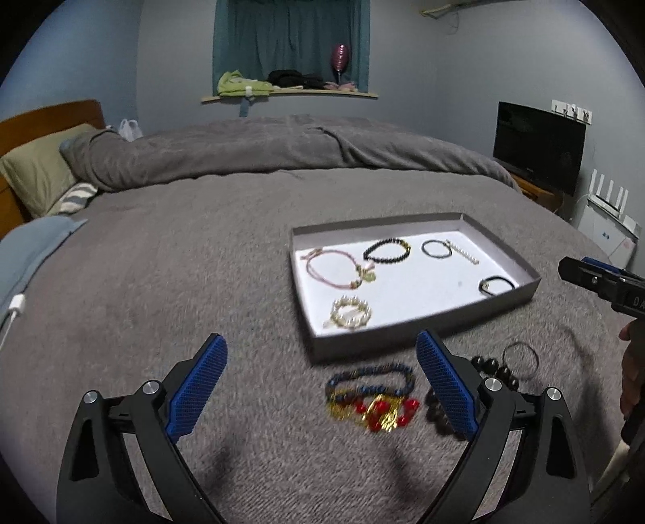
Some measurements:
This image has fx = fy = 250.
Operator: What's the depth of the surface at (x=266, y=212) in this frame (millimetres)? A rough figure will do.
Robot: 454 mm
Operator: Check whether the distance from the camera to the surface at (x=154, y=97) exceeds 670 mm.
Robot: Yep
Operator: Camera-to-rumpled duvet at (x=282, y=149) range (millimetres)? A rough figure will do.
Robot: 694 mm
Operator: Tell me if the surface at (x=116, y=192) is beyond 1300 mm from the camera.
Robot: Nope
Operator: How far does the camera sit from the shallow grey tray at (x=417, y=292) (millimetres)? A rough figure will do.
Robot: 268 mm
